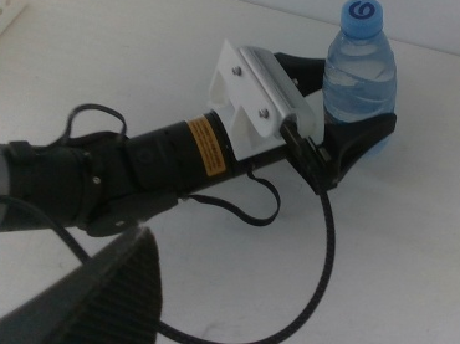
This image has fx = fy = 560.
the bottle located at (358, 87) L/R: right
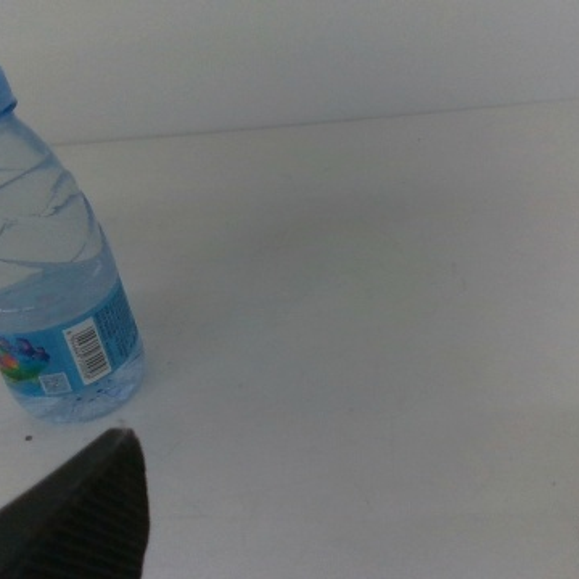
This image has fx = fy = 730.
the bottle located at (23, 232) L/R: left
